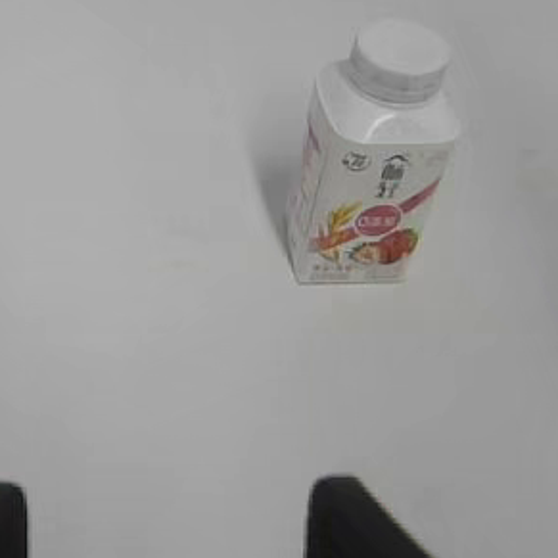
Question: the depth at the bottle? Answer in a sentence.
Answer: The camera sees the bottle at a depth of 40.9 centimeters.

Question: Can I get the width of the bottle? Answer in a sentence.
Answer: The bottle has a width of 6.2 centimeters.

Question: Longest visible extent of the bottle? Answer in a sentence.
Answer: Based on the photo, the length of the bottle is estimated at 12.6 centimeters.

